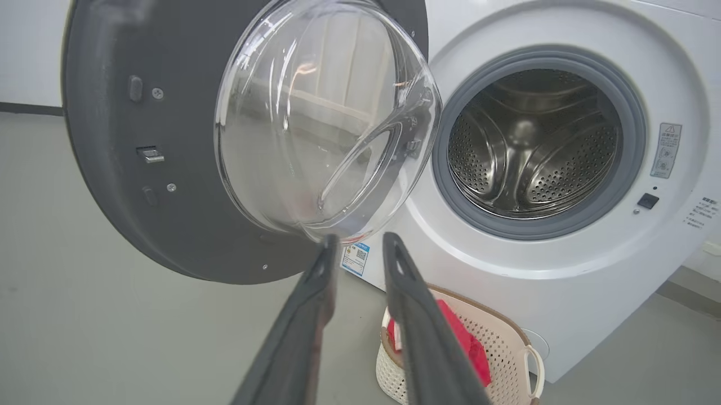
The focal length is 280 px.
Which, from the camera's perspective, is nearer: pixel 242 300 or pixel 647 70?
pixel 647 70

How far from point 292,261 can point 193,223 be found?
0.180 m

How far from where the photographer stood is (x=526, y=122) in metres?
0.716

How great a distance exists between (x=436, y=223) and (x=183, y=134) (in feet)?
1.684

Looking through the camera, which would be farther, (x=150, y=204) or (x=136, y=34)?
(x=150, y=204)

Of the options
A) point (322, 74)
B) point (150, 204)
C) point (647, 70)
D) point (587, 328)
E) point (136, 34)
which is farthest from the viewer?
point (587, 328)

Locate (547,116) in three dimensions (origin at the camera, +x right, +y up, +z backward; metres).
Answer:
(0.471, 0.200, -0.675)

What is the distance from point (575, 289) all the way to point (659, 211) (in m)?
0.189

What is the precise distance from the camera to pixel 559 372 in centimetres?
56.5

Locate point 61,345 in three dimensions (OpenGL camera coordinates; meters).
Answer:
(-0.533, -0.268, -0.453)

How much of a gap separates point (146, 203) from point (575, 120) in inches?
32.53

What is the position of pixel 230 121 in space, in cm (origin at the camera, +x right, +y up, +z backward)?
(-11.2, 6.5, -23.5)

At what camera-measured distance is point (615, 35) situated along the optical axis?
0.369 metres

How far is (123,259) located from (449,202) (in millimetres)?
781

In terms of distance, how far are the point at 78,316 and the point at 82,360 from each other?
0.102 m

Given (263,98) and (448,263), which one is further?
(448,263)

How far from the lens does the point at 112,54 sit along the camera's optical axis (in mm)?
160

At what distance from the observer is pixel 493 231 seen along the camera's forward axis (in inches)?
21.88

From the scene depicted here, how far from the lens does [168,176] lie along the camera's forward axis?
0.214 meters

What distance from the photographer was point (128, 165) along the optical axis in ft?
0.621

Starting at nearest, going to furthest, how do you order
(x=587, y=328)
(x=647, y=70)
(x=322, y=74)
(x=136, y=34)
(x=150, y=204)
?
(x=136, y=34) → (x=150, y=204) → (x=322, y=74) → (x=647, y=70) → (x=587, y=328)

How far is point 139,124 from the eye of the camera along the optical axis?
0.185 m

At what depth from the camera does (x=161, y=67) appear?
18.1cm
